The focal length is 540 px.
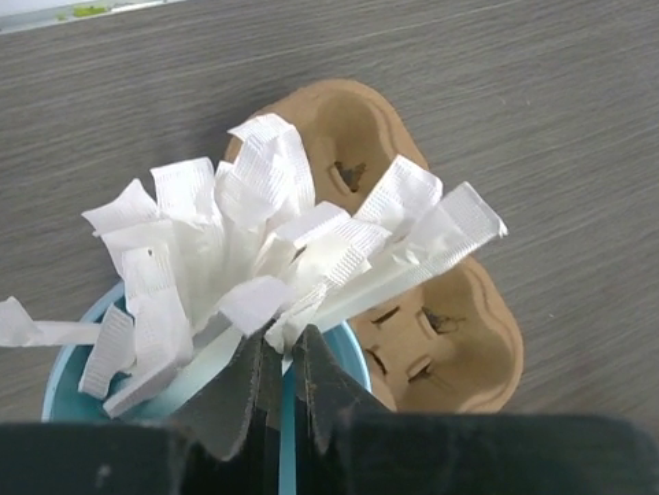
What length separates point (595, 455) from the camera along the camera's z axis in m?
0.034

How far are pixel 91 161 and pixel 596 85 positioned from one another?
0.363m

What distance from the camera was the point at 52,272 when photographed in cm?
28.9

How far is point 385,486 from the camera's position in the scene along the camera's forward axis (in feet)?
0.105

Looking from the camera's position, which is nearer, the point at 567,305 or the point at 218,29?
the point at 218,29

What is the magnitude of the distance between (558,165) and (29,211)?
355mm

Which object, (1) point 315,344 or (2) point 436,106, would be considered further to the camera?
(2) point 436,106

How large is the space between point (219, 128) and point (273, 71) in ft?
0.163

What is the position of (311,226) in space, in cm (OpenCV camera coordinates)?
(-0.4, -0.5, 13.1)

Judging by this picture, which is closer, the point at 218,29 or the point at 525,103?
the point at 218,29

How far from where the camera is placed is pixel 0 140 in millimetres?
282

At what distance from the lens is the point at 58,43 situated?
294 millimetres

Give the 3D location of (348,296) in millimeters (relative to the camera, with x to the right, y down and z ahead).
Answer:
(5, 12, 134)

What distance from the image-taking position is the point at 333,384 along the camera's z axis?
0.315 feet

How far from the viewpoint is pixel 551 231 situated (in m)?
0.401

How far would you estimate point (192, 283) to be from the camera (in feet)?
0.457

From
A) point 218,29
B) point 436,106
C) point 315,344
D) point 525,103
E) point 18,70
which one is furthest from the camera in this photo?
point 525,103

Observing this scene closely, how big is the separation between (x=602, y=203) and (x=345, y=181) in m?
0.213

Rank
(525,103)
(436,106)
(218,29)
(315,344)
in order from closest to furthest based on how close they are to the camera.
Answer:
(315,344) < (218,29) < (436,106) < (525,103)

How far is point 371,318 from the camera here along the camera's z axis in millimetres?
332

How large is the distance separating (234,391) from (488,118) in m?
0.340

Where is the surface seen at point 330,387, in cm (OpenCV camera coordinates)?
(0.0, 2.5, 9.4)

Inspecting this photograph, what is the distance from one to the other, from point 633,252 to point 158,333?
15.83 inches
